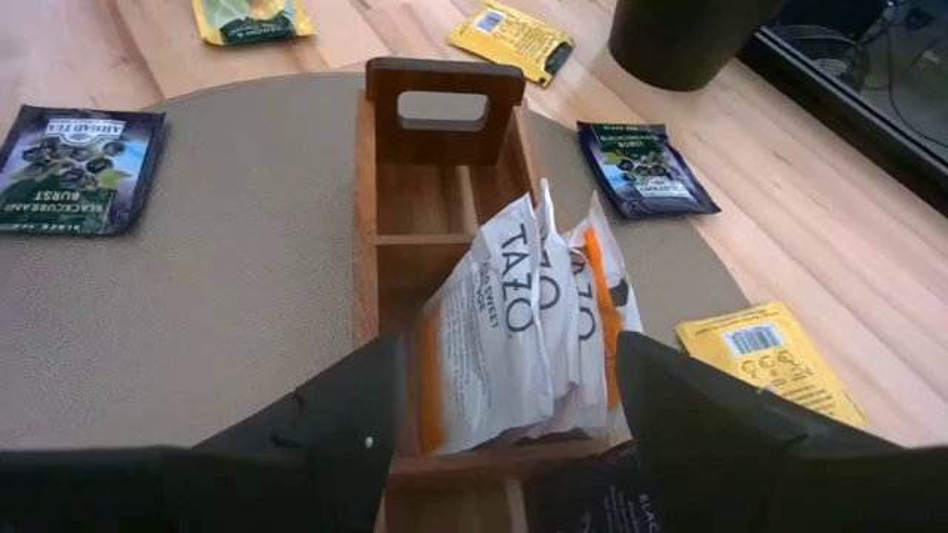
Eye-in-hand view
the wooden box @ (442, 169) sideways distance from gripper - left 2.6 centimetres
the dark packet @ (77, 153) sideways distance from gripper - left 19.4 centimetres
the dark packet @ (77, 153) forward separation from the jaw tips along the approach axis - 13.0 centimetres
the wooden box @ (442, 169) offset from the gripper tips along pointing direction - 15.6 centimetres
